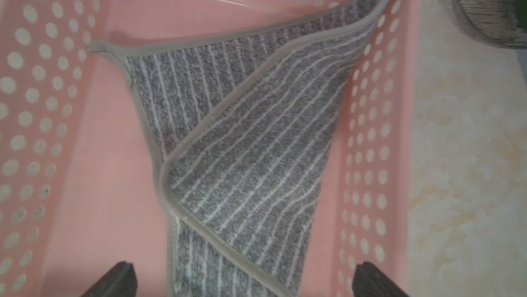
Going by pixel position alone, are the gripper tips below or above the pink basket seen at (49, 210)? Below
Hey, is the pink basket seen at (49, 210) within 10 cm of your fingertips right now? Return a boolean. False
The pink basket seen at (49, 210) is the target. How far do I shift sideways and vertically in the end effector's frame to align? 16.3 cm left / 4.5 cm down
